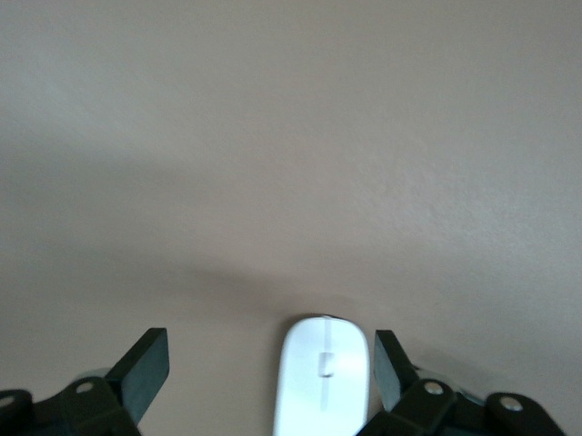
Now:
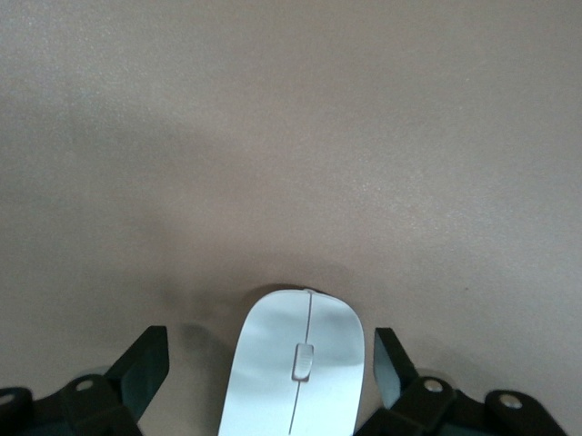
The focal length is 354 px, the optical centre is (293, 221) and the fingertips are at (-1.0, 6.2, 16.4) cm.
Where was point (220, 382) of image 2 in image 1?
[266, 387]
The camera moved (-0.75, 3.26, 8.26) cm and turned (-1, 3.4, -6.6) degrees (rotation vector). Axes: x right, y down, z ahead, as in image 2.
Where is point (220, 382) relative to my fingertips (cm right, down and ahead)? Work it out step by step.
Match in image 1: (266, 387)
Lens distortion: small
Without the rotation = (266, 387) rotated by (1, -3.4, 6.6) degrees = (226, 375)
Parallax in y = 375 - 382 = -7 px, too small to triangulate
Depth by eye ~ 15.8 cm
Right of the camera = (x - centre x) * depth / focal length = (220 - 293) * 15.8 / 354 = -3.3 cm
Down from the camera = (y - centre y) * depth / focal length = (382 - 221) * 15.8 / 354 = 7.2 cm
From the fingertips = (right, down, depth) - fingertips = (-3.3, 7.2, 15.8) - (-1.0, 6.2, 16.4) = (-2.3, 1.0, -0.6) cm
If I closed now, would that point be between the fingertips? maybe
